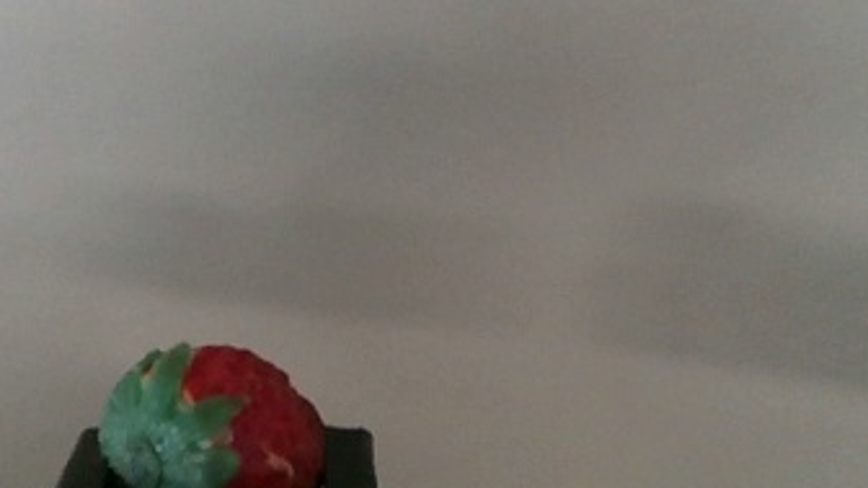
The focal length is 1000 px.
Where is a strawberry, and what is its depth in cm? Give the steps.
Position in the image: (213, 442)
Edges: (122, 480), (323, 430)
Size in pixels = sqrt((323 - 122)^2 + (480 - 430)^2) = 207 px
Physical size: about 3.0 cm
Depth = focal length * physical size / size in pixels = 1000 * 3.0 / 207 = 14.5 cm
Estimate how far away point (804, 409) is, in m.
0.223
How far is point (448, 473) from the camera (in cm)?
26.5
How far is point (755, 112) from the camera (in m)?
0.211
